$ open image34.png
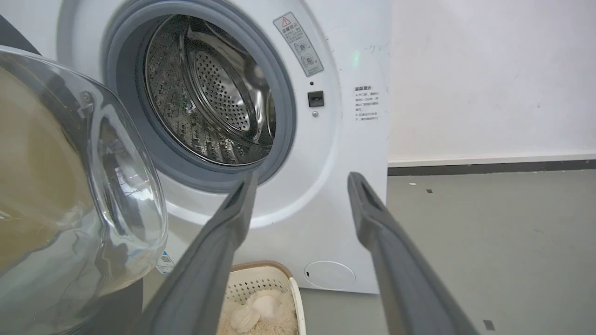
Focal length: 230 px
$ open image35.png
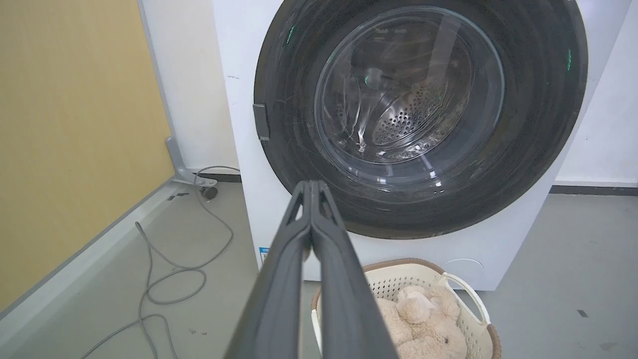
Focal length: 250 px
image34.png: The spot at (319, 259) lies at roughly 483 mm from the camera.
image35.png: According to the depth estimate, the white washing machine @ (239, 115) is 437 mm from the camera.
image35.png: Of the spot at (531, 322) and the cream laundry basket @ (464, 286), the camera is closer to the cream laundry basket @ (464, 286).
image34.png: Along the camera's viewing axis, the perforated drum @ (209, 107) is 759 mm out.
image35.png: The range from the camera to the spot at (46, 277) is 604 mm.
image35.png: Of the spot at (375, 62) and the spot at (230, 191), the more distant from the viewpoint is the spot at (230, 191).
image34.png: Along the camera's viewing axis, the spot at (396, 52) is 679 mm out.
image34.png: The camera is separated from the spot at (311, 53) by 296 mm.
